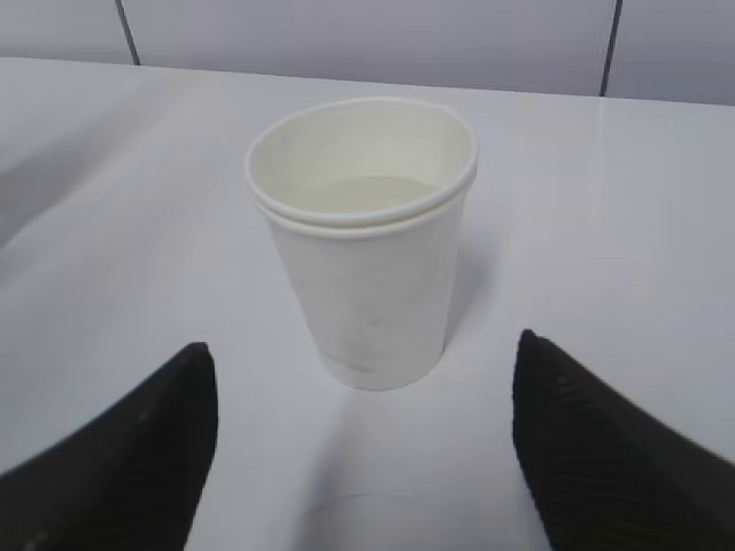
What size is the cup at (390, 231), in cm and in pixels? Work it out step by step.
True size ≈ 10.2 cm
Endpoints: (337, 102), (441, 352)
Size in the image = √((441 - 337)² + (352 - 102)²) = 271 px
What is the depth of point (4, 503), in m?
0.07
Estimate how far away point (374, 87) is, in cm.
43.7
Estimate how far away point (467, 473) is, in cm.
18.0
